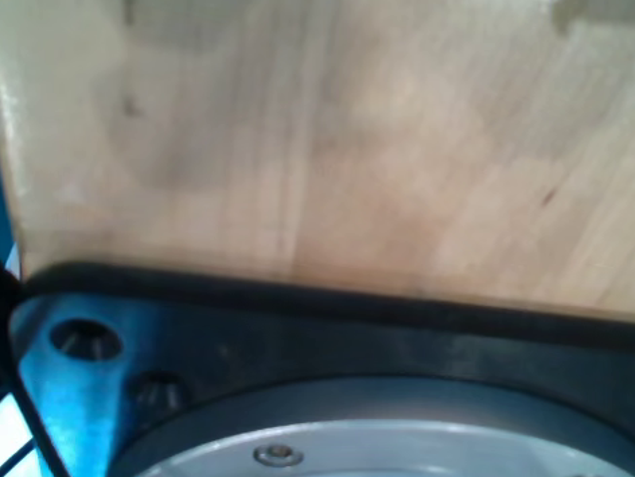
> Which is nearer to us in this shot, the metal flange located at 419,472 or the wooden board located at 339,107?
wooden board
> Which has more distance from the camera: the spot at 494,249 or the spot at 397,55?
spot at 494,249
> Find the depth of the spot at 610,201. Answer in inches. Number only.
4.7
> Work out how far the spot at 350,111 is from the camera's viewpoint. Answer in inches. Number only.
4.3
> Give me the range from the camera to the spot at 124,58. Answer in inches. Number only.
4.1
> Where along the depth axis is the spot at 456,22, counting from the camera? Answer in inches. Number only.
3.9
